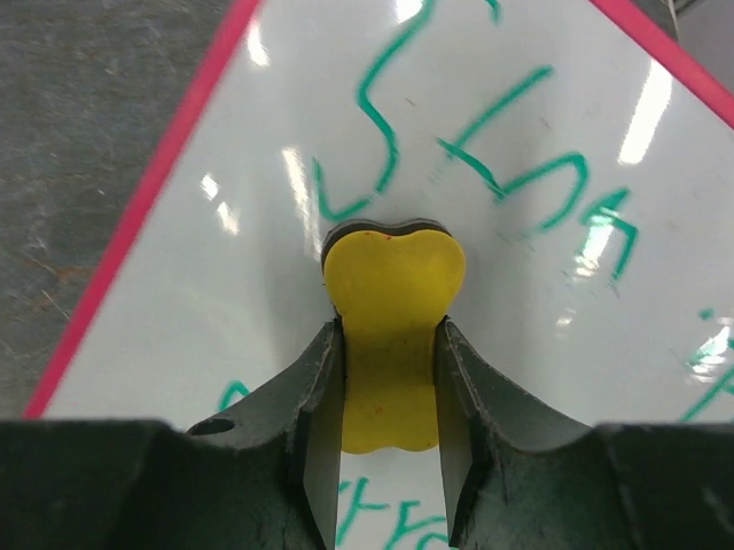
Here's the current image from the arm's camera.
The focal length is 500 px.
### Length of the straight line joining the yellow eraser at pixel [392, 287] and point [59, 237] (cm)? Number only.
20.9

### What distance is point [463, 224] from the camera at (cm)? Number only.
13.4

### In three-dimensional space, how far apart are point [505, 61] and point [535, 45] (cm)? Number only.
0.8

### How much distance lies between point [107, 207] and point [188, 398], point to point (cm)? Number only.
15.4

